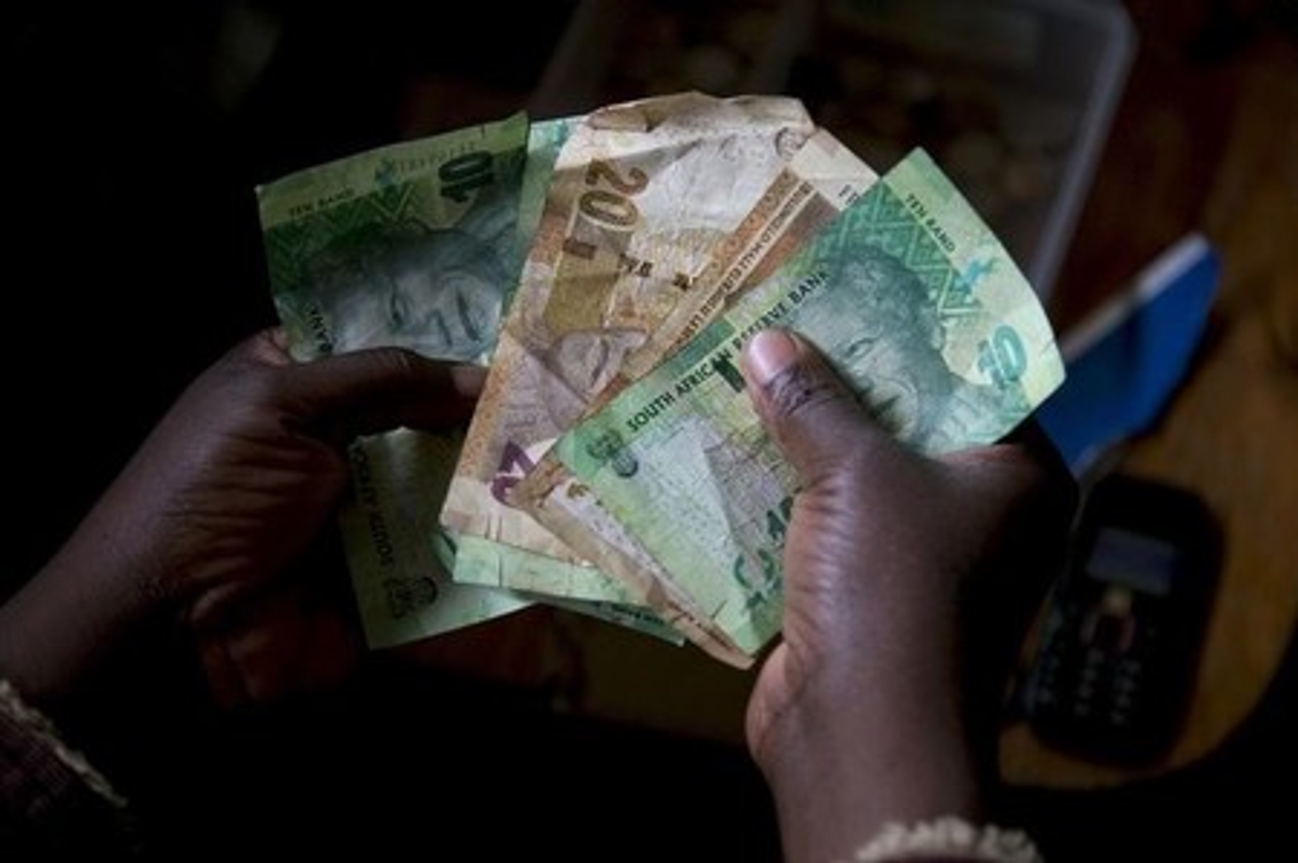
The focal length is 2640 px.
How far away from the viewer does the spot at pixel (x=1054, y=102) sit? Answer: Somewhere near 867 mm.
Between the spot at pixel (x=111, y=373) and the spot at pixel (x=382, y=425), what's closest to the camera? Answer: The spot at pixel (x=382, y=425), by the look of it.
Could you tell me how far apart the fan of banknotes near (x=633, y=347) and the south african rand note near (x=425, y=301) really are? Answer: Somewhere around 58 mm.
Find the depth of the fan of banknotes. Answer: It's 709 mm away.
Which sits closer to the camera, the spot at pixel (x=186, y=316) or the south african rand note near (x=425, y=301), in this frame? Answer: The south african rand note near (x=425, y=301) is closest.
How far from the spot at pixel (x=1054, y=102) is the spot at pixel (x=111, y=373)? Answer: Around 334 mm, point to point.
